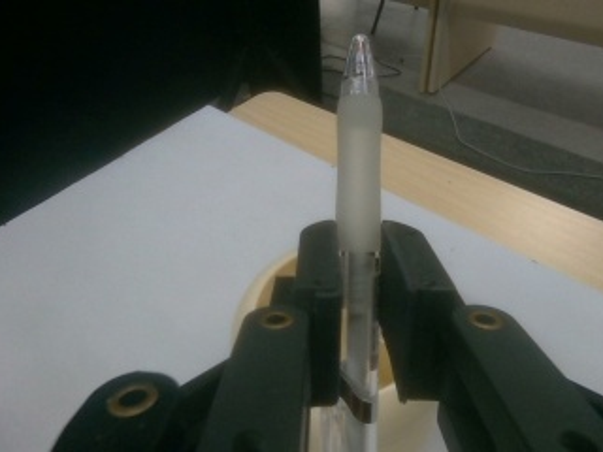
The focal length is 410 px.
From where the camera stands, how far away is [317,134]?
479mm

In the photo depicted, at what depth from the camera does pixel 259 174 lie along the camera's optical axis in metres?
0.410

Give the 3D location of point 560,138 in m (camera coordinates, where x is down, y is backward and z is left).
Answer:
(-0.320, -1.441, -0.945)

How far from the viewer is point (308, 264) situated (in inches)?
3.22

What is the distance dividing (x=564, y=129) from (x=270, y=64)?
111.1 centimetres

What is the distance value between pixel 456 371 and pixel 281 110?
1.609ft

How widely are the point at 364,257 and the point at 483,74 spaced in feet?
6.518

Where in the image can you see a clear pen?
(357, 189)

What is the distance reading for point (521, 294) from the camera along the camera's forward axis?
0.288 meters

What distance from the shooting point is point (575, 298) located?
0.923ft

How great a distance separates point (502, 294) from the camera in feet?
0.949

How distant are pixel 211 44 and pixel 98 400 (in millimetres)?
1322

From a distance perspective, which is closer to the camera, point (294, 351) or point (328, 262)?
point (294, 351)

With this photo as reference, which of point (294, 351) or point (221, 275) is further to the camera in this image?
point (221, 275)

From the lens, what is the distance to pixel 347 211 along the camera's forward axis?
8.5 centimetres

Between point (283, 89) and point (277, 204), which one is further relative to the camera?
point (283, 89)

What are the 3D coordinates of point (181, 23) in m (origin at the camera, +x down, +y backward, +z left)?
(-0.521, -1.064, 0.307)

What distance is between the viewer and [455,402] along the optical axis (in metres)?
0.068
